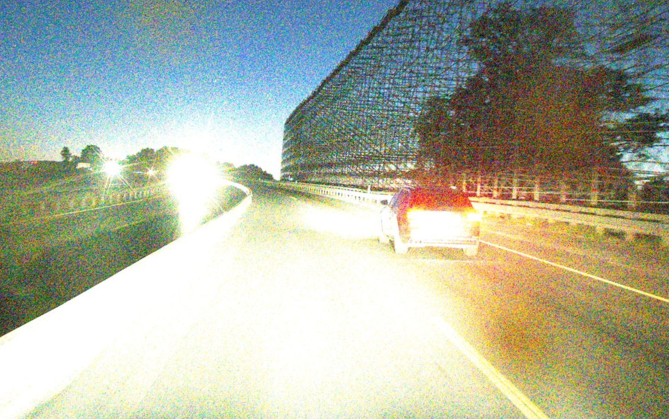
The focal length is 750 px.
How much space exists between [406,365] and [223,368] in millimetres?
1549

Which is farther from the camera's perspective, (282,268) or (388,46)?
(388,46)

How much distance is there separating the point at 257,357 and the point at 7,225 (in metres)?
17.9

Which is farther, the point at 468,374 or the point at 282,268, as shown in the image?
the point at 282,268

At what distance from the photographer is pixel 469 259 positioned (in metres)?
15.8

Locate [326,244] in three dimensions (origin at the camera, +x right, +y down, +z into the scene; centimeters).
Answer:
(-19, 81, 1846)

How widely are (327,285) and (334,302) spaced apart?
148cm

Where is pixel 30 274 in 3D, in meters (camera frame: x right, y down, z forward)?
(-4.81, 0.98, 11.87)

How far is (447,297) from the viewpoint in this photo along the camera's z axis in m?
10.4

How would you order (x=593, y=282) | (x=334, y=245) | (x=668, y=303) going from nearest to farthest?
(x=668, y=303) < (x=593, y=282) < (x=334, y=245)

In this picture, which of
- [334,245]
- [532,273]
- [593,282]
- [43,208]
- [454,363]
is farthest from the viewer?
[43,208]

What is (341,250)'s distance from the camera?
16.9 meters

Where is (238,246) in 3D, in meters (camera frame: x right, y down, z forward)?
(-2.23, 0.81, 17.40)

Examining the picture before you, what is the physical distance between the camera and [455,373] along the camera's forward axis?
6.32 meters

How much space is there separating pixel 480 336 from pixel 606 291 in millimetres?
4473

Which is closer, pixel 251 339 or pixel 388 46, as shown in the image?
pixel 251 339

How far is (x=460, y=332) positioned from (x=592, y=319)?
1997 mm

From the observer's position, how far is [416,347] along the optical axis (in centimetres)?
724

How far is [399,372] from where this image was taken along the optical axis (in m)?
6.32

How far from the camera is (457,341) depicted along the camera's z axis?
7.62m

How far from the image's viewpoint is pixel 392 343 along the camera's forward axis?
7.34 m

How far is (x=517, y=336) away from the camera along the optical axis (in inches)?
313

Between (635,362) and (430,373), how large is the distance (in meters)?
2.04
